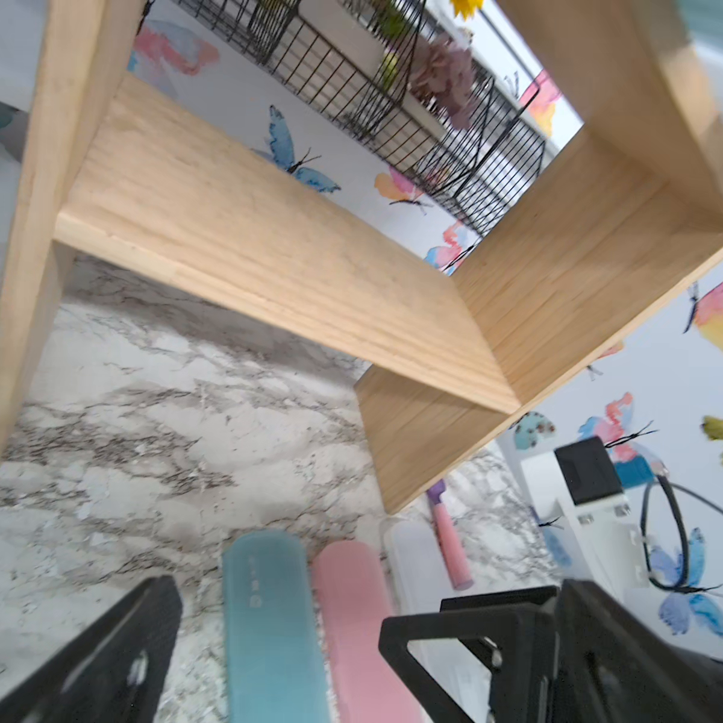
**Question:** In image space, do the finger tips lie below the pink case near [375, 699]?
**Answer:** No.

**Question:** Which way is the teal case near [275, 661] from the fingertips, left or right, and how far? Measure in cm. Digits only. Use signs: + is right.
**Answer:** -7.1

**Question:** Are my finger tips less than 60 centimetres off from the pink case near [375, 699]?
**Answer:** Yes.

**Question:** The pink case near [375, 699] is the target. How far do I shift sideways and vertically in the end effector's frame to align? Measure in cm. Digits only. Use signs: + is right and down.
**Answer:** (0.7, 29.8)

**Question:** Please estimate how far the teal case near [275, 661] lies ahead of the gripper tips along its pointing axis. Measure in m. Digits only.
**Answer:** 0.122

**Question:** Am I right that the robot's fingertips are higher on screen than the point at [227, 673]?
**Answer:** Yes.

